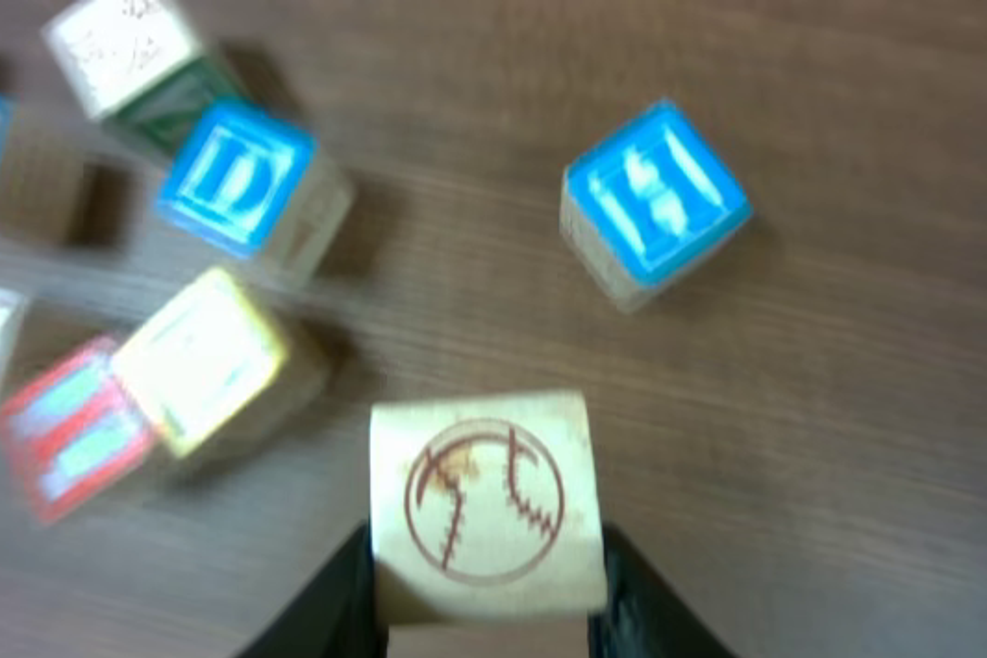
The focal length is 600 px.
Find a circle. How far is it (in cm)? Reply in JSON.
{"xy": [495, 442], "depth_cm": 8.5}
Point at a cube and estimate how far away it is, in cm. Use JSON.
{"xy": [656, 206], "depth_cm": 13.1}
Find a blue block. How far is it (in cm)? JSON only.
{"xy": [241, 165], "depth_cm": 14.0}
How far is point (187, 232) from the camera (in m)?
0.172
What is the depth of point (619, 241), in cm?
13.1
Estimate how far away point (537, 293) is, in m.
0.161
